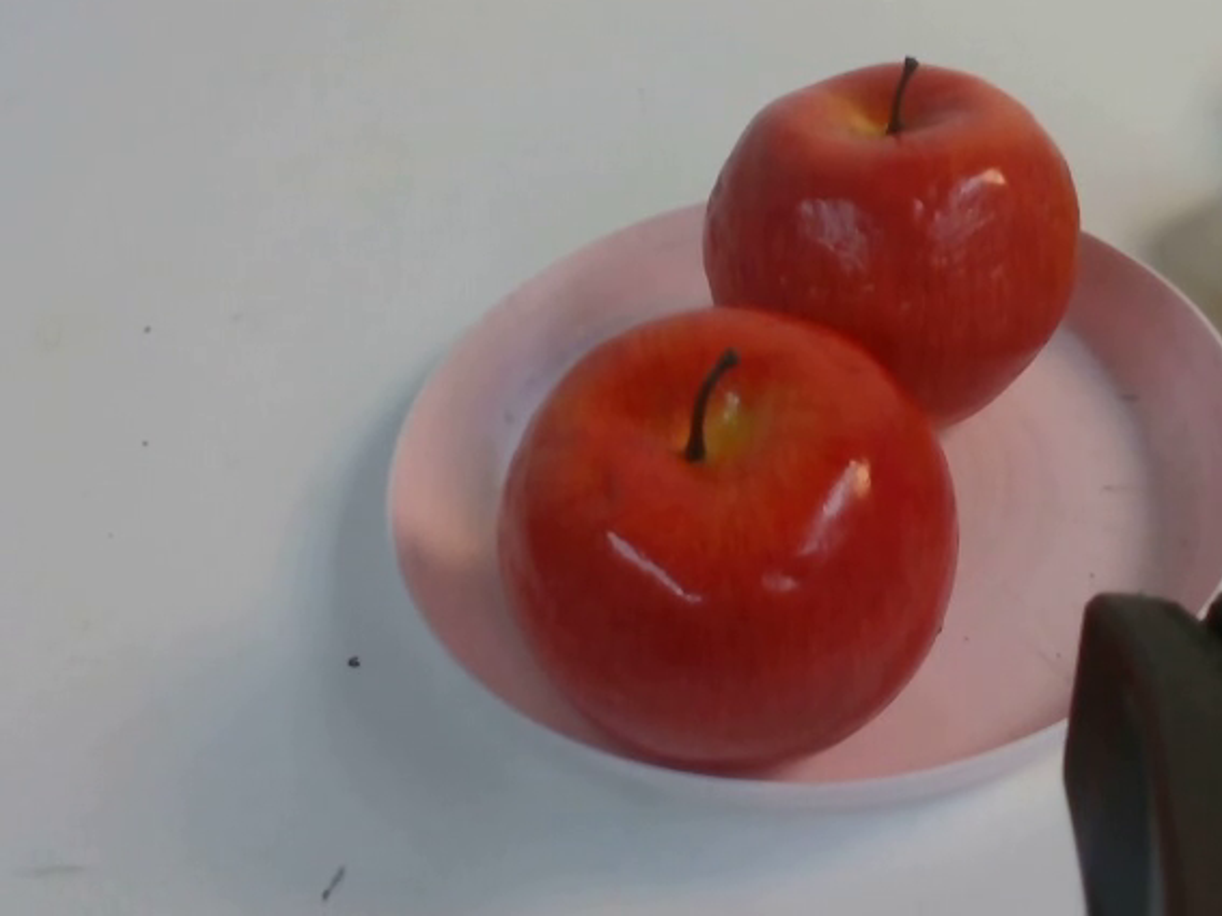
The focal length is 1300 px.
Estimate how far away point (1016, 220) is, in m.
0.256
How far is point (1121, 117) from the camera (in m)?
0.398
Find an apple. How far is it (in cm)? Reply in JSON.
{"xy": [729, 526], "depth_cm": 20.7}
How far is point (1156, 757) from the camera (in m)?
0.084
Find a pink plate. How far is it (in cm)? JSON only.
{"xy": [1104, 475], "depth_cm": 29.0}
